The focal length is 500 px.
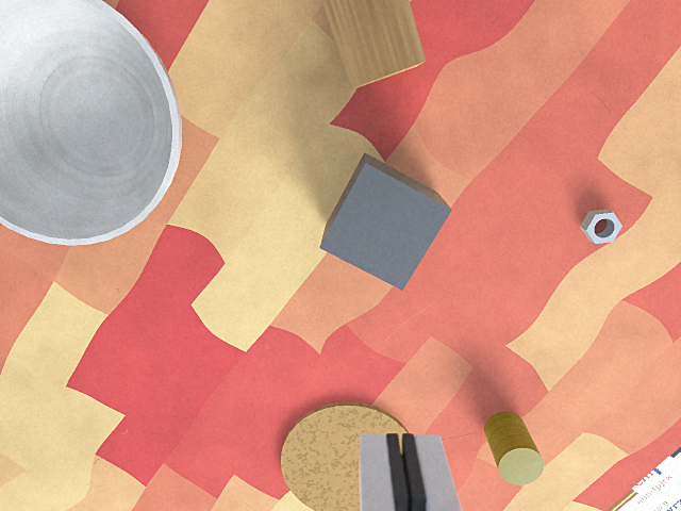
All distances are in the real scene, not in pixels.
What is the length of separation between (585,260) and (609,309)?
1.33 inches

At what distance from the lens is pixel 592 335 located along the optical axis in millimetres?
292

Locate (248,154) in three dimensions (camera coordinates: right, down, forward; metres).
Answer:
(-0.049, -0.054, 0.268)

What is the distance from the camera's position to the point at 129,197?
26.0 cm

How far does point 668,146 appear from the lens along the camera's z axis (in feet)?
0.851

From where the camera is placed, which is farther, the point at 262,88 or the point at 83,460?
the point at 83,460

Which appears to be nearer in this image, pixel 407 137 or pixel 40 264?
pixel 407 137

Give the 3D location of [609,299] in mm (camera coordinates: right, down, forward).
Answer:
(152, 25, 285)

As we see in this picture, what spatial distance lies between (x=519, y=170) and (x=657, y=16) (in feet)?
0.307

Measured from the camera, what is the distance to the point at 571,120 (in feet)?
0.844

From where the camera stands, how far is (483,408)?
1.015ft

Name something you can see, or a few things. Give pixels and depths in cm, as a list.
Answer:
- cylinder (513, 448): 27.9 cm
- block (374, 38): 21.3 cm
- coaster (332, 452): 31.8 cm
- cube (384, 221): 23.1 cm
- nut (610, 228): 26.9 cm
- bowl (81, 121): 26.2 cm

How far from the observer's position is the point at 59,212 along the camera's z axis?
25.5 centimetres

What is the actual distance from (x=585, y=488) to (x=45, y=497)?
359 millimetres

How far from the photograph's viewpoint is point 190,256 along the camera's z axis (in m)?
0.287

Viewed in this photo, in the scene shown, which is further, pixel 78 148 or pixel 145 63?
pixel 78 148

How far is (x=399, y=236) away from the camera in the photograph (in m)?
0.233

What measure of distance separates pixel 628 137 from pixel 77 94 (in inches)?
11.18
